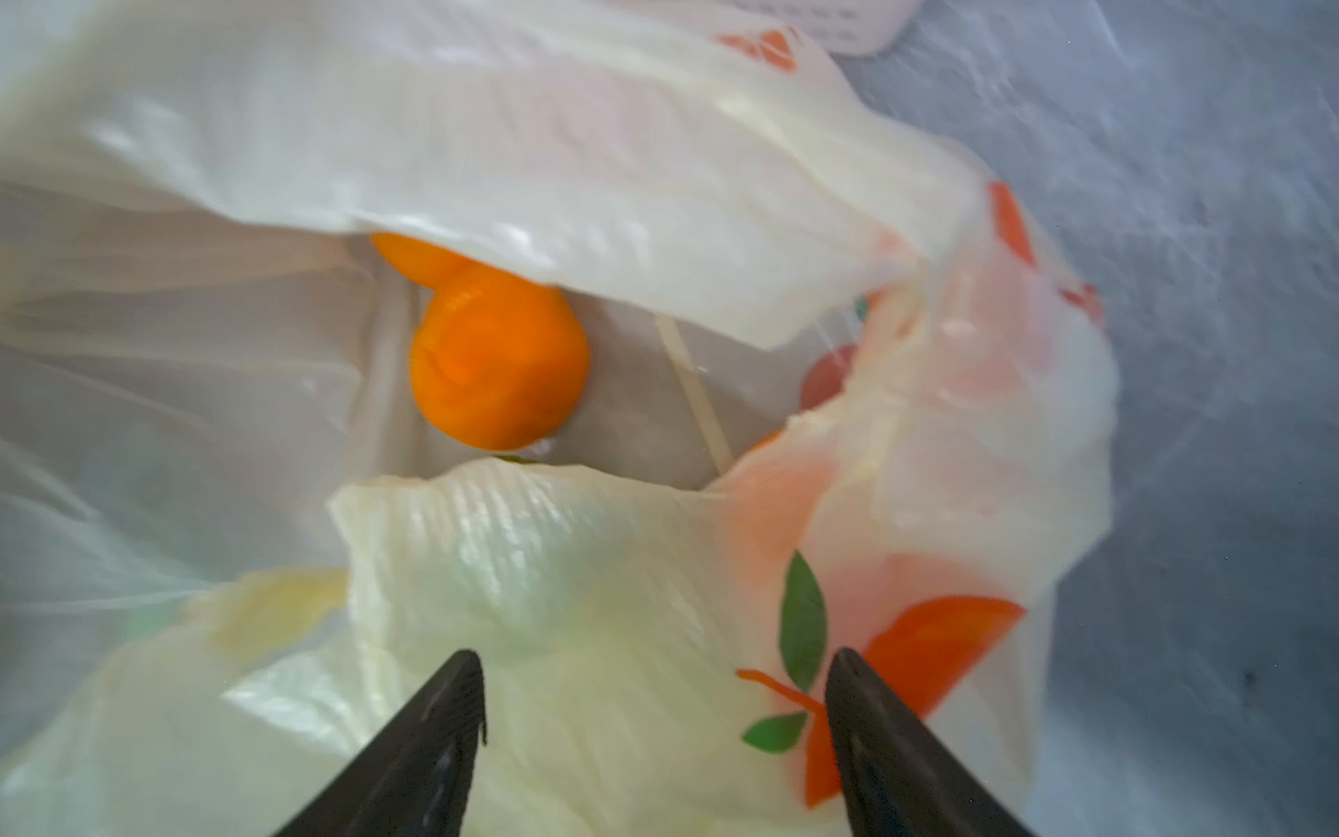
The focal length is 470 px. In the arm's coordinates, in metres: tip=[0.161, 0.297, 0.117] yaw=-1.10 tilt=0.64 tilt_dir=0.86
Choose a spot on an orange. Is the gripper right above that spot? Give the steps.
Orange: pixel (499, 353)
Spot straight below the gripper: (716, 563)
Offset right in the image ≈ -0.075 m
Offset up in the image ≈ 0.078 m
Image right, in the arm's axes = (cos(yaw), sin(yaw)) = (cos(-1.10), sin(-1.10)) = (0.454, -0.891)
Image up, in the arm's axes = (-sin(yaw), cos(yaw)) = (0.891, 0.454)
Move = offset right · image right + offset up · image up = -0.075 · (0.454, -0.891) + 0.078 · (0.891, 0.454) = (0.035, 0.102) m
Target = tip + move = (0.161, 0.297) + (0.035, 0.102) = (0.196, 0.399) m
Distance to move = √(0.035² + 0.102²) = 0.108 m
Lined up (within 0.02 m)? 0.108 ≥ 0.02, so no
